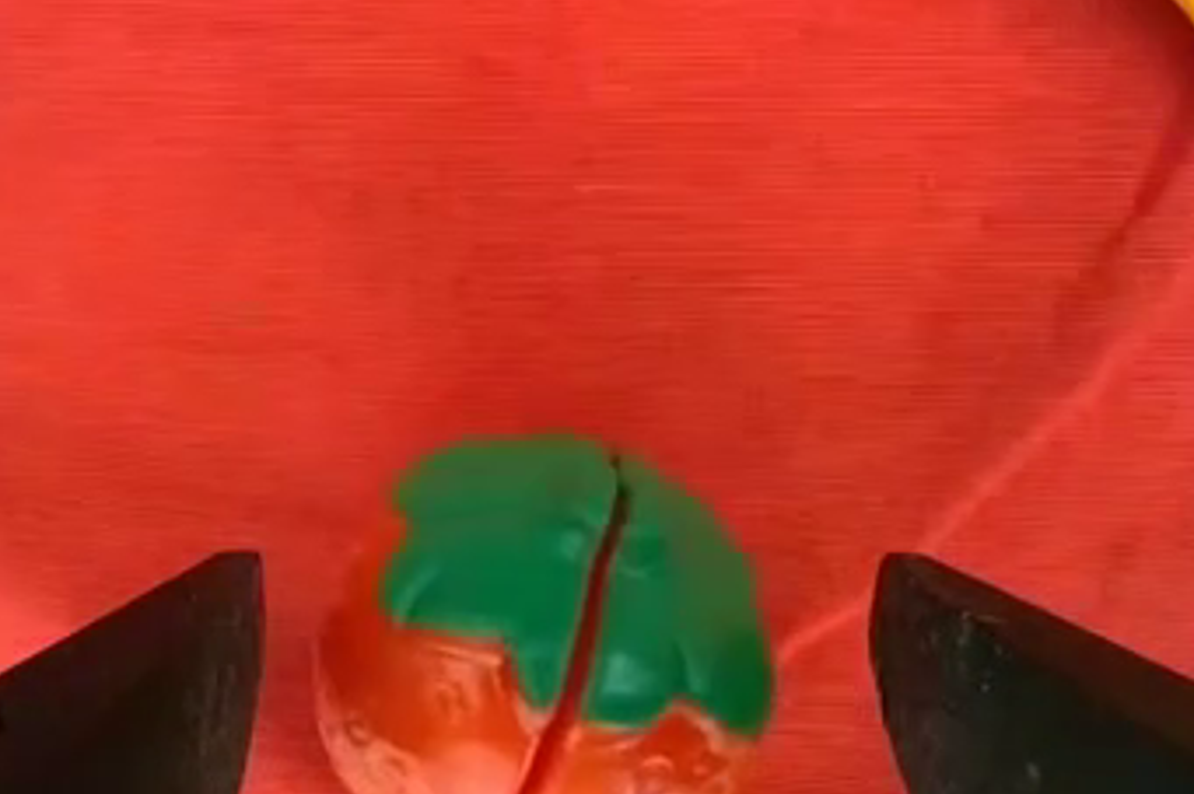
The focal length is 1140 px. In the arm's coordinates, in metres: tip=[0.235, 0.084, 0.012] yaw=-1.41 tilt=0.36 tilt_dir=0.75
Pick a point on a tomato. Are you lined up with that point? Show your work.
Tomato: pixel (544, 669)
Going straight down, the gripper lands at: (577, 608)
Error right in the image: about 0.000 m
Error up in the image: about 0.001 m
Image right, in the arm's axes = (cos(yaw), sin(yaw)) = (cos(-1.41), sin(-1.41)) = (0.160, -0.987)
Image up, in the arm's axes = (-sin(yaw), cos(yaw)) = (0.987, 0.160)
Move = error right * image right + error up * image up = 0.000 * (0.160, -0.987) + 0.001 * (0.987, 0.160) = (0.001, 0.000) m
Goal = tip + move = (0.235, 0.084) + (0.001, 0.000) = (0.236, 0.084) m
Distance to move = sqrt(0.001^2 + 0.000^2) = 0.001 m
Lined up (within 0.02 m)? 0.001 < 0.02, so yes
